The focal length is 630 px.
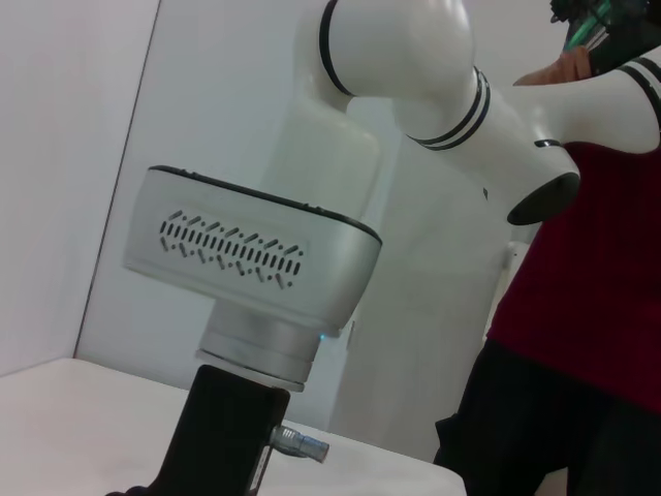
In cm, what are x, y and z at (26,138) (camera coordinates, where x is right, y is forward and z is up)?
(-33.6, 71.9, 12.7)

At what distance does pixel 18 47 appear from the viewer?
665 millimetres

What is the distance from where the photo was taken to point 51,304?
33.85 inches

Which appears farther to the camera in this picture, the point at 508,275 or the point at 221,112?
the point at 508,275

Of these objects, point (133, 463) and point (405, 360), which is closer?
point (133, 463)

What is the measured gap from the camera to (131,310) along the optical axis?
0.96 m

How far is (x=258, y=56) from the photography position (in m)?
0.93

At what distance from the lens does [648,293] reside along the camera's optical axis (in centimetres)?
87.5

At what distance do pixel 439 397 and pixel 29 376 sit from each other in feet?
4.48

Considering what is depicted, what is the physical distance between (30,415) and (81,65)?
0.42 m

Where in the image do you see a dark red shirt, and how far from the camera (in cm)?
(599, 269), 91.5 cm

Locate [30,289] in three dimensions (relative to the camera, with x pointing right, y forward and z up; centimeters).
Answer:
(-37.2, 80.5, -5.0)

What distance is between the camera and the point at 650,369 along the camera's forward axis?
86.2 centimetres

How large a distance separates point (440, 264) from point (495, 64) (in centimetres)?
59.4

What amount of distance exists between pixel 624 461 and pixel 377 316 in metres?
1.05

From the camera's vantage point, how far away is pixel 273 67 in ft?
3.04

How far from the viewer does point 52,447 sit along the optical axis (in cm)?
63.6

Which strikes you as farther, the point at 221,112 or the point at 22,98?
the point at 221,112
